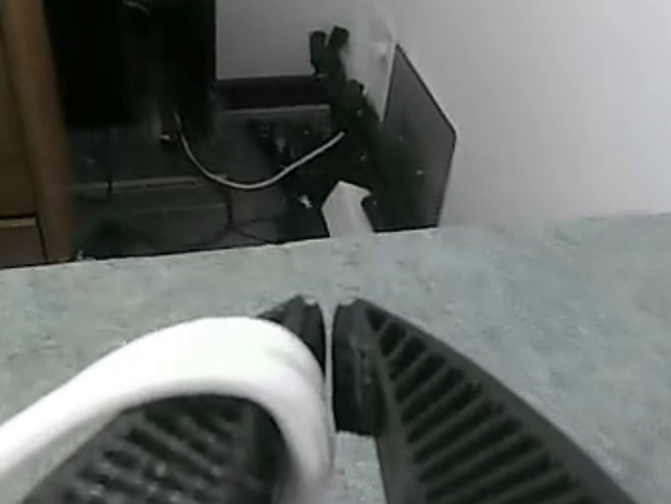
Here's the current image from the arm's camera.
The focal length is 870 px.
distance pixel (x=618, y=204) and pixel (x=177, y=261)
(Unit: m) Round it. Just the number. 0.46
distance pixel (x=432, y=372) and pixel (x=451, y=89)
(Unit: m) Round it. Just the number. 1.08
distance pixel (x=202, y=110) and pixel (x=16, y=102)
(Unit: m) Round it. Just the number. 0.52
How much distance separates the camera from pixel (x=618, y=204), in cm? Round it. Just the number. 80
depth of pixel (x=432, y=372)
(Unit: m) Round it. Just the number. 0.12
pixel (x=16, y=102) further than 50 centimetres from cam yes
